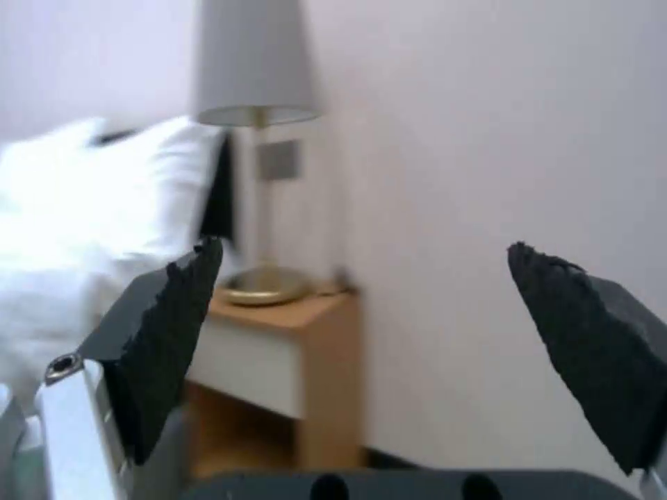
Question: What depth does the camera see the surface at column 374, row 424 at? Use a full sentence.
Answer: Looking through the camera, the surface at column 374, row 424 is about 101.2 centimetres away.

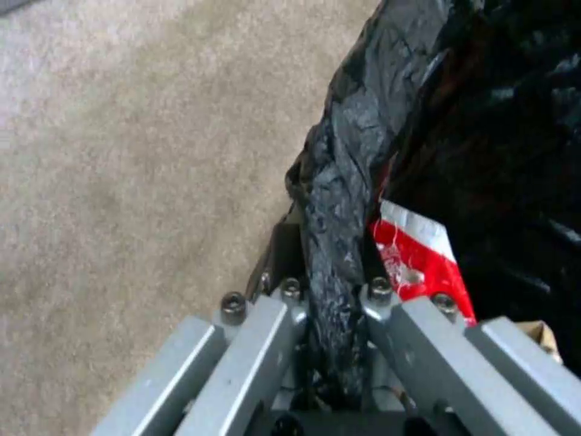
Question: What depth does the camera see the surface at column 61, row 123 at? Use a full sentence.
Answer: Looking through the camera, the surface at column 61, row 123 is about 30.2 centimetres away.

